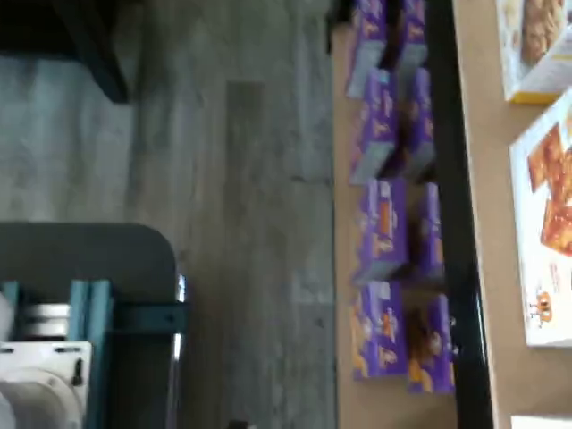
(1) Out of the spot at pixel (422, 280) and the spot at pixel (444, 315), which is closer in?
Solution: spot at pixel (444, 315)
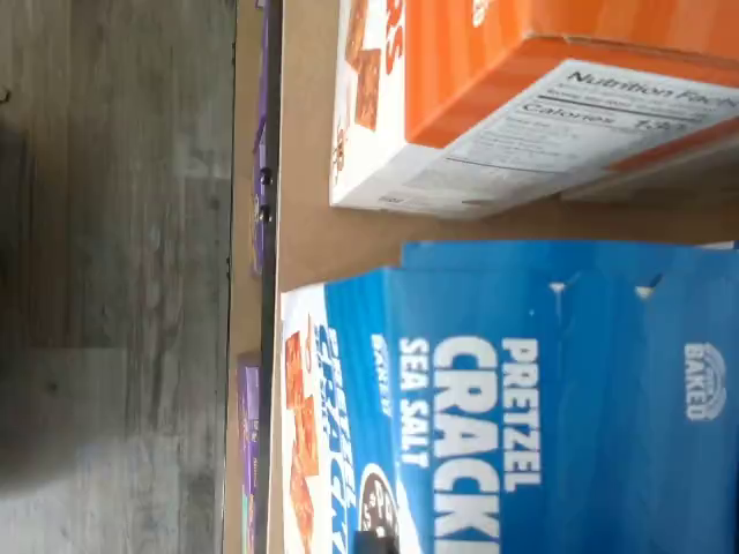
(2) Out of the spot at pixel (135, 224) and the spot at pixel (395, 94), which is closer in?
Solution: spot at pixel (395, 94)
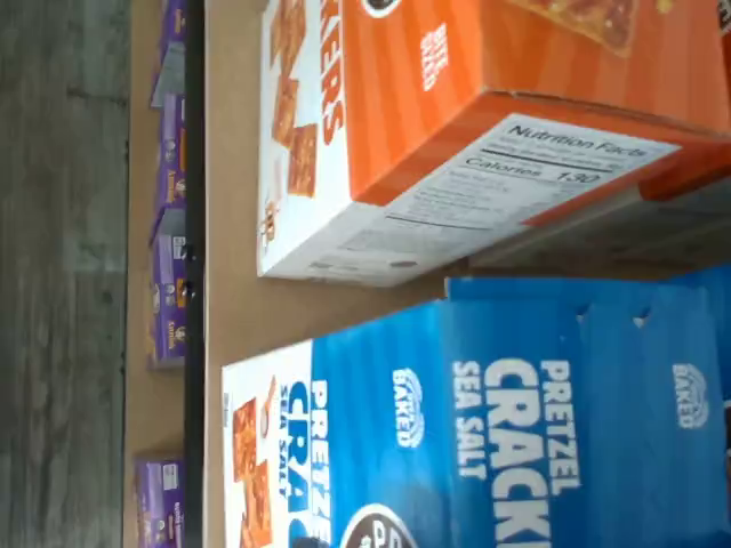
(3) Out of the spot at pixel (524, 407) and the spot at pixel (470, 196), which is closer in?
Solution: spot at pixel (524, 407)
